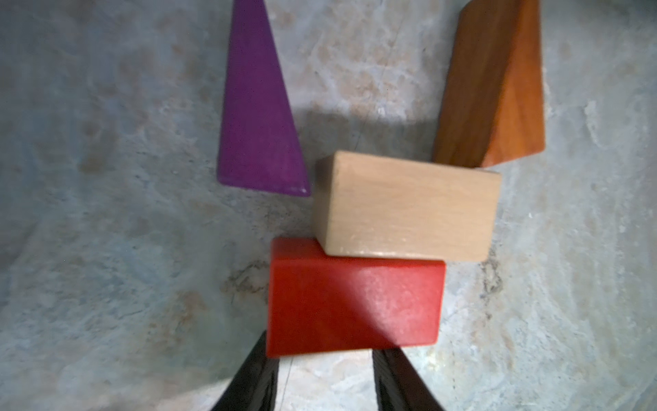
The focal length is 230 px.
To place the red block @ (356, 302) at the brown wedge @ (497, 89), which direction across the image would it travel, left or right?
right
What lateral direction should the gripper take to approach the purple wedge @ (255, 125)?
left
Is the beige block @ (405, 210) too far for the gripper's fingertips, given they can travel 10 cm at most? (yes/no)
no
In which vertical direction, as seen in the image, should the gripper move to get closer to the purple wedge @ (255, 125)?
up
